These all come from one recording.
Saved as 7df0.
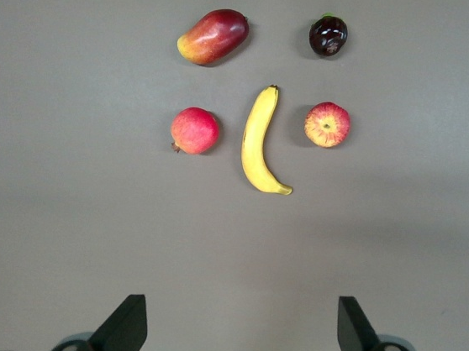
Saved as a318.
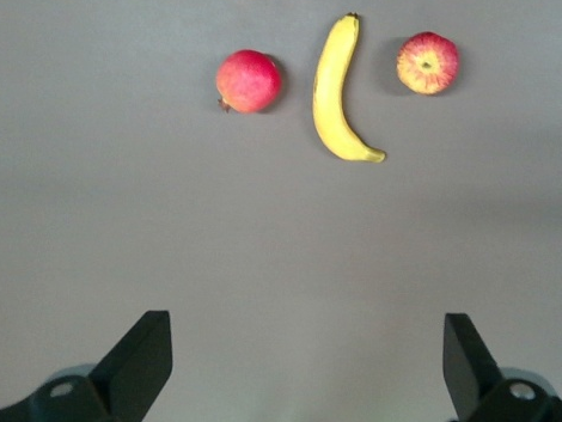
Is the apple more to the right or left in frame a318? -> right
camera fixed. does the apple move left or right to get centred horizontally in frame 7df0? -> left
